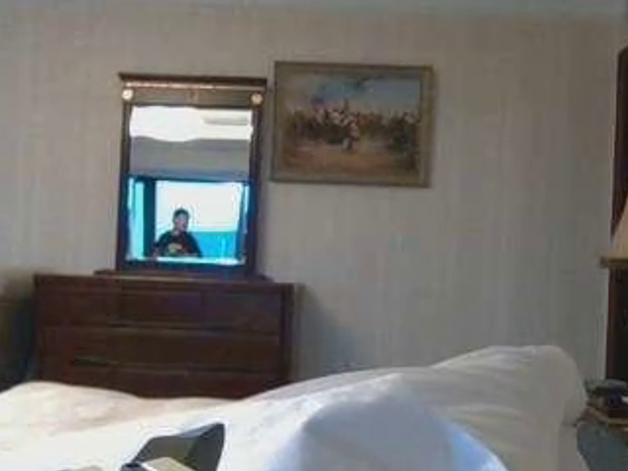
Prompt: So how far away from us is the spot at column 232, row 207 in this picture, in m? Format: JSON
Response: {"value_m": 3.89}

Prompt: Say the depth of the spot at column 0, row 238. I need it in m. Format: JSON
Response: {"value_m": 3.98}

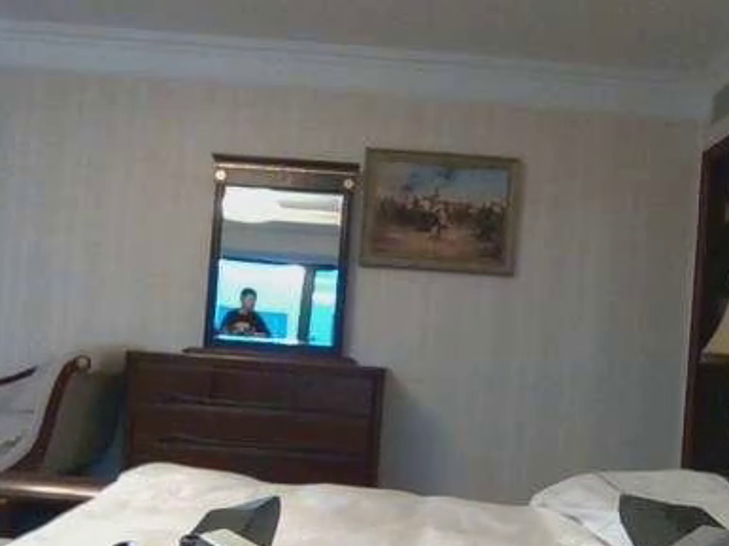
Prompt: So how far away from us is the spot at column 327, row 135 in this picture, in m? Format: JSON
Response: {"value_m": 3.90}

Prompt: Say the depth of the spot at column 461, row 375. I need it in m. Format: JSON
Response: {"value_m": 3.75}

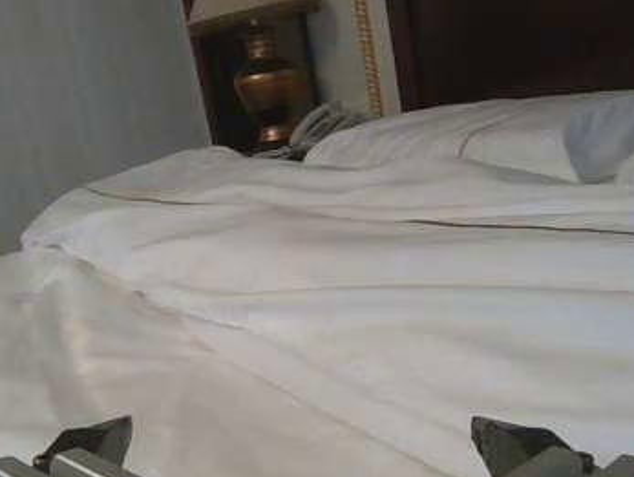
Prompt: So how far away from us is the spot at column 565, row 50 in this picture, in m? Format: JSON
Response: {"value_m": 1.50}

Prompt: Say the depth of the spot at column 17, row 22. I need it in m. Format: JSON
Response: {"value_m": 3.10}

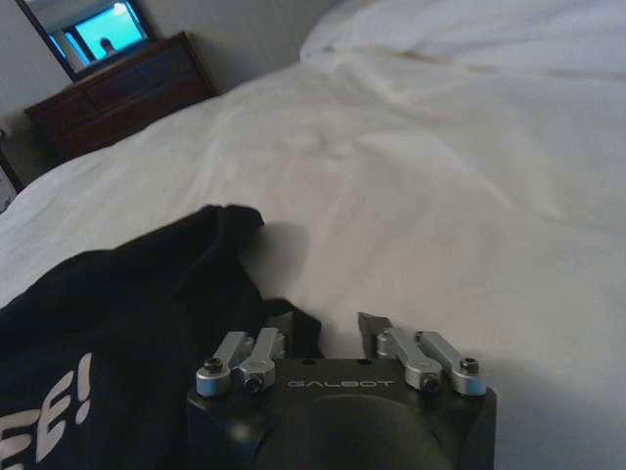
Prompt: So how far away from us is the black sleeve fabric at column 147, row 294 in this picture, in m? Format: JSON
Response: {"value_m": 0.32}

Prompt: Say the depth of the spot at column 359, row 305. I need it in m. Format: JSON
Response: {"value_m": 0.25}

